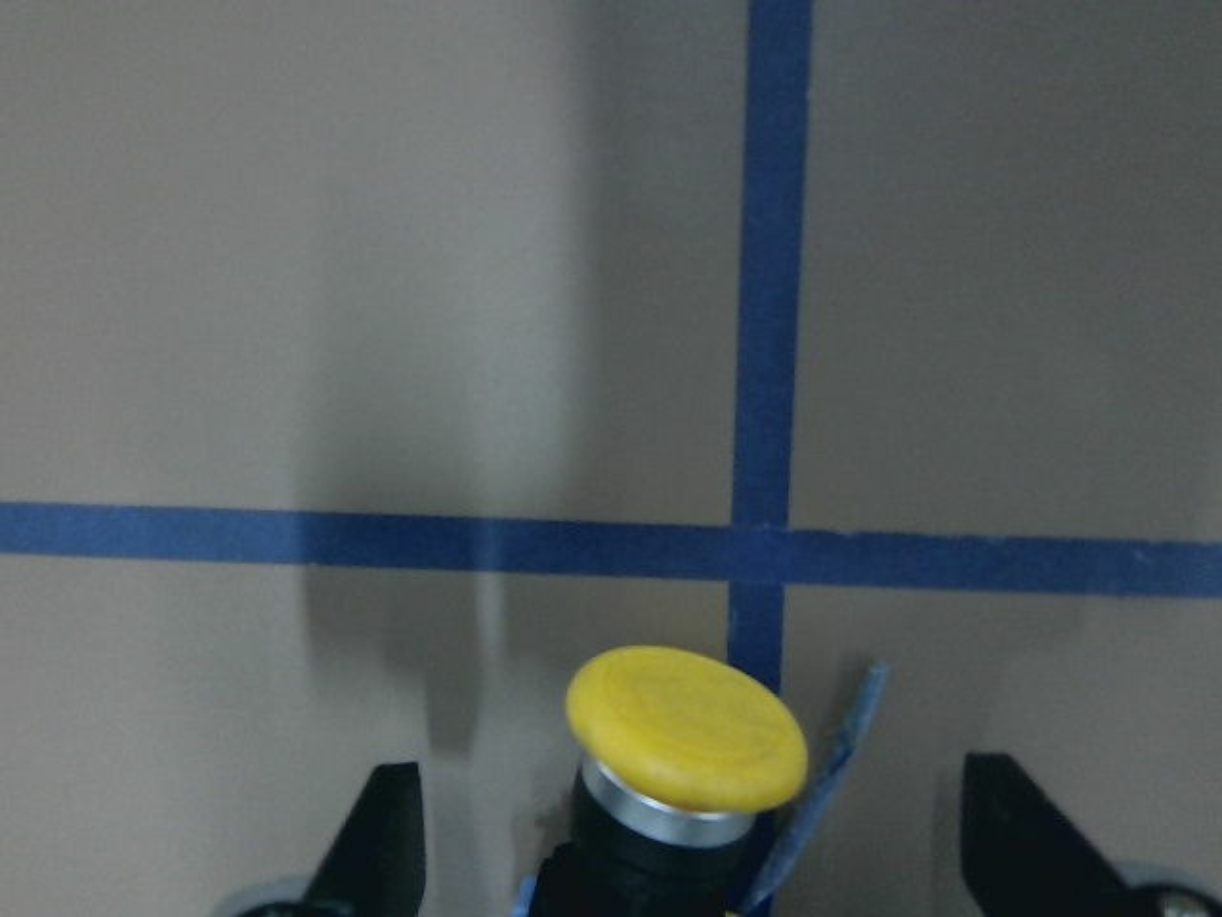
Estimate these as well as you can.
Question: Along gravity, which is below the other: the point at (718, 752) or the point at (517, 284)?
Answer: point at (517, 284)

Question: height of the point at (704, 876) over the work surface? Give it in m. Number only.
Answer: 0.031

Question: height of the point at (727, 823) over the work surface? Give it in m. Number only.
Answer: 0.031

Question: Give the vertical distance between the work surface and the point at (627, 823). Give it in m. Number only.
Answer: 0.032

